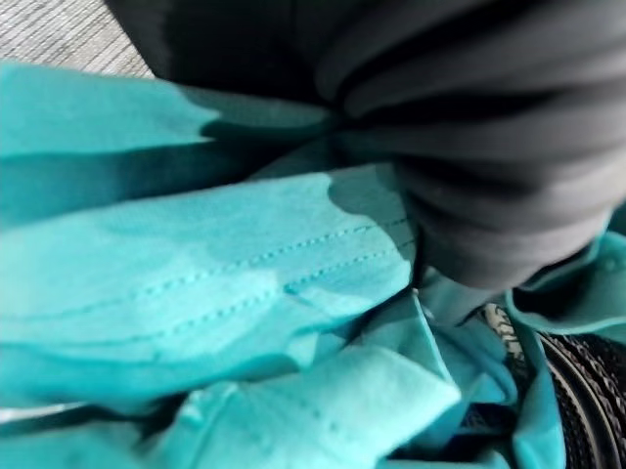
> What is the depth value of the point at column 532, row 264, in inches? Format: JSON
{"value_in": 2.5}
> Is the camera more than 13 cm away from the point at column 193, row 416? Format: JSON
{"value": false}
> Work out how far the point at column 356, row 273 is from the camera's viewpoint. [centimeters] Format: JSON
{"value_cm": 7.2}
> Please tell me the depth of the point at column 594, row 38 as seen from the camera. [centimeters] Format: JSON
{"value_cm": 3.2}
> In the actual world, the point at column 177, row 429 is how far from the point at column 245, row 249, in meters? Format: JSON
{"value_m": 0.039}
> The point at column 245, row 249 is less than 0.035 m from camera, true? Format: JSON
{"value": false}
